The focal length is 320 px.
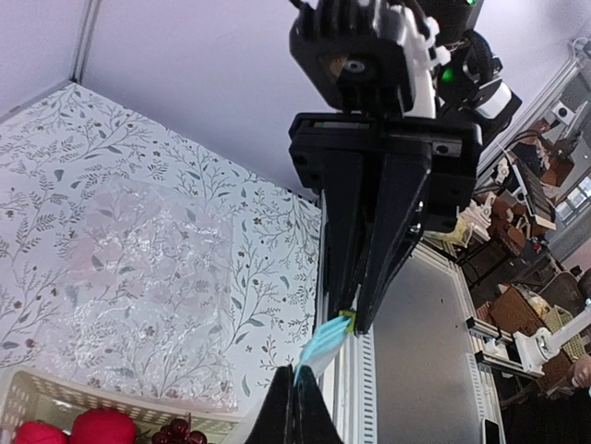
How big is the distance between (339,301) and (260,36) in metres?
0.626

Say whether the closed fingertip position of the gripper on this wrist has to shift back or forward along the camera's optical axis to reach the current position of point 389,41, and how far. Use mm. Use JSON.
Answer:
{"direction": "back", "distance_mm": 19}

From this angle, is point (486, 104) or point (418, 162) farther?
point (486, 104)

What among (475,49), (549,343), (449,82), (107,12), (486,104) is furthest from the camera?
(549,343)

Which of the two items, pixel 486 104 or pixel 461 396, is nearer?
pixel 486 104

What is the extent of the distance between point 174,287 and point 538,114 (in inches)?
34.15

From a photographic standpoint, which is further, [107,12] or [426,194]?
[107,12]

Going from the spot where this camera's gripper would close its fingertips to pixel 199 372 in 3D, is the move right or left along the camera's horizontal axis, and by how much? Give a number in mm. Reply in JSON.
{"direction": "left", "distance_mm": 121}

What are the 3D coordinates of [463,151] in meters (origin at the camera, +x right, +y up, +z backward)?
(0.084, 0.033, -0.137)

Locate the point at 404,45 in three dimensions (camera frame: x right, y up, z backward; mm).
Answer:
(32, 49, -78)

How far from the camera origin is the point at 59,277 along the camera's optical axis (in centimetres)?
33.6

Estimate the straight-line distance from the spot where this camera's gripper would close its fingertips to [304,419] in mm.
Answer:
31

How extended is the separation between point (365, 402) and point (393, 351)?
143 mm

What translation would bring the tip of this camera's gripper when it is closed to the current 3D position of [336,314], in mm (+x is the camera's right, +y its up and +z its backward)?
(18, 11, -35)

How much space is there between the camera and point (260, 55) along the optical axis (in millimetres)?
614

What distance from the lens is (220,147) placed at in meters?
0.764

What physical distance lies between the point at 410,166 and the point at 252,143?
65.9 cm

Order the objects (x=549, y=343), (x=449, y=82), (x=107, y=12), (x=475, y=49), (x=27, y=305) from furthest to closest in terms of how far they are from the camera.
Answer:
(x=549, y=343), (x=107, y=12), (x=27, y=305), (x=449, y=82), (x=475, y=49)

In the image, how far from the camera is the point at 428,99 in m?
0.134

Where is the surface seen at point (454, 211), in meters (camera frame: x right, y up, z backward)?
(0.091, 0.004, -0.161)

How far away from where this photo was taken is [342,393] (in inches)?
17.31

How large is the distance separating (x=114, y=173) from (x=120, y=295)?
0.241 meters

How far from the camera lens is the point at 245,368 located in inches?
15.69

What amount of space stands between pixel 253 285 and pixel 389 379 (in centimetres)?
30.2

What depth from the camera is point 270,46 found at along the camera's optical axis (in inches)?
23.67

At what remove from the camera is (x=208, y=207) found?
57.0cm

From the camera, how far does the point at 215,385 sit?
1.184 ft
